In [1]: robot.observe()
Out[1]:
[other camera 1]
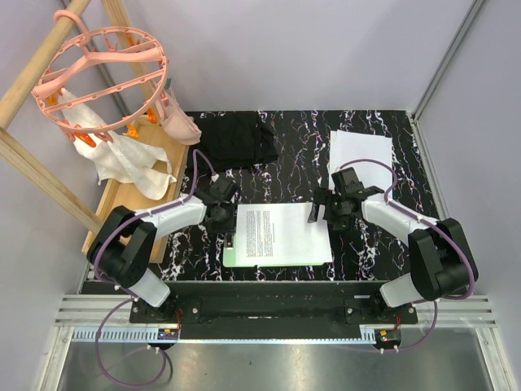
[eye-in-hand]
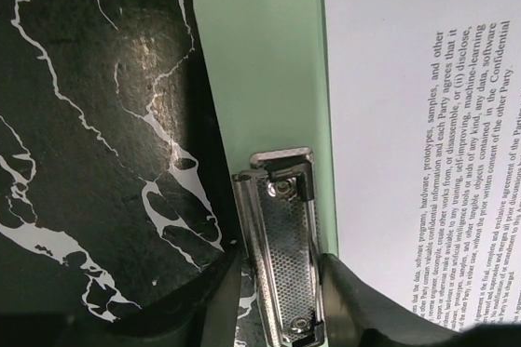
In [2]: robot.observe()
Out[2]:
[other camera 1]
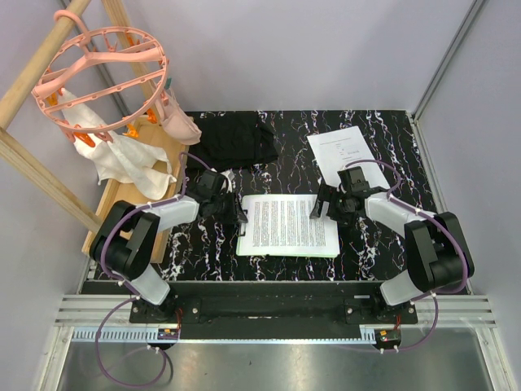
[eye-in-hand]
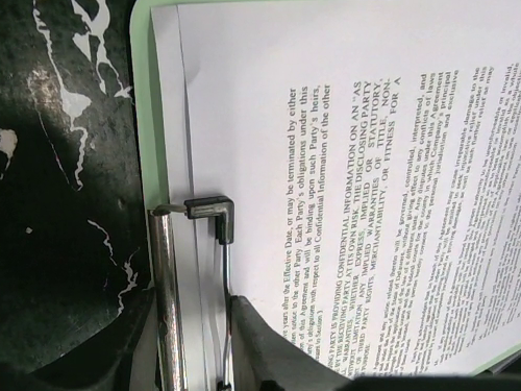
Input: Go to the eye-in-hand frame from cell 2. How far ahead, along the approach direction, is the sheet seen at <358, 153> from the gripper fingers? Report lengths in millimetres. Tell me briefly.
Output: About 48 mm.
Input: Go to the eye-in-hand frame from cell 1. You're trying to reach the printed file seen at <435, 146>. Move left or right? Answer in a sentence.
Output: That's right.
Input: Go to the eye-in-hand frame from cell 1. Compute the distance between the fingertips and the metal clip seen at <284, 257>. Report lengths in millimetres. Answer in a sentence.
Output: I'd put it at 8 mm.
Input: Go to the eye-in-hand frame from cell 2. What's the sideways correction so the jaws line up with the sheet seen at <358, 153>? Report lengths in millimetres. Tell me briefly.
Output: Probably 61 mm to the right.
